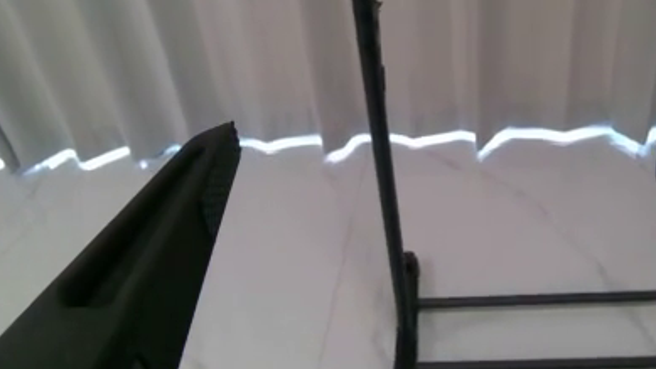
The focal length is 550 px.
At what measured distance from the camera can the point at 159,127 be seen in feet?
5.412

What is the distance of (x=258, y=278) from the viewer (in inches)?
46.56

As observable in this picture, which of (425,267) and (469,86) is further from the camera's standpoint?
(469,86)

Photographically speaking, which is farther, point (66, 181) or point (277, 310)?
point (66, 181)

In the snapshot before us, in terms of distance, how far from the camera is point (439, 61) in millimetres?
1410

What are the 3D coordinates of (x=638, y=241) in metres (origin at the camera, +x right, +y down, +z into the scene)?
(0.658, 0.124, 1.075)

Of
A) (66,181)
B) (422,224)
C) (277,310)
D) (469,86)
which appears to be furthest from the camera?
(66,181)

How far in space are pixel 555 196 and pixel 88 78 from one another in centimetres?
128.4

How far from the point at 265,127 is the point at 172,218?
1.467 metres

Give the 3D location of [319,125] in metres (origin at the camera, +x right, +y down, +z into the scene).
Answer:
(-0.017, -0.165, 1.519)

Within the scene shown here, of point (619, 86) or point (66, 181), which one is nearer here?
point (619, 86)

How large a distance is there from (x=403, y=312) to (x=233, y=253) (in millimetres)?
484

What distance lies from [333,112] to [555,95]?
0.613 m

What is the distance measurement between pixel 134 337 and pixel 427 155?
1.381 m

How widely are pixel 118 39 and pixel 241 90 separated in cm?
33.9

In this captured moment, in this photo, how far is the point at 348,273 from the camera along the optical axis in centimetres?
115.1

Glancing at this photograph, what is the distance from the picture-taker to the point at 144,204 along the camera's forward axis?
176 mm

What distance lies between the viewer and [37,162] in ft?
5.639

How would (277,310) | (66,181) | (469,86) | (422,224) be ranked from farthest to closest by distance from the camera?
(66,181) > (469,86) > (422,224) > (277,310)

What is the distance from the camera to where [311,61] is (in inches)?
55.91

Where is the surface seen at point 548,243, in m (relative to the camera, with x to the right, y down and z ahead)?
(0.476, 0.128, 1.120)

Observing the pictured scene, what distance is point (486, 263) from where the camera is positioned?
110.8 cm

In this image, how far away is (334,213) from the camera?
133.5cm
